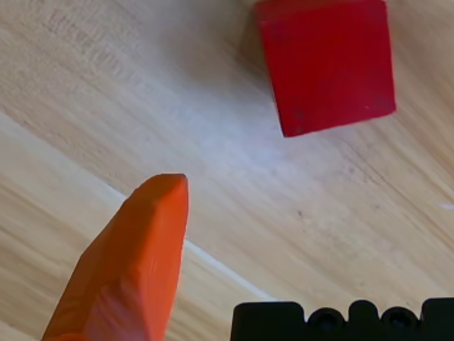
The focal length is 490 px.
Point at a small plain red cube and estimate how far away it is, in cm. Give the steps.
Location: (323, 38)
Opposite edges: (269, 70), (390, 46)
Size in the image = √((390 − 269)² + (70 − 46)²) = 123 px
Physical size ≈ 4.0 cm
Distance = focal length × physical size ÷ size in the image = 490 × 4.0 ÷ 123 = 15.9 cm
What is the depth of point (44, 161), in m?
0.201
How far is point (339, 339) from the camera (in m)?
0.075
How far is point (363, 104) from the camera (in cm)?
16.5
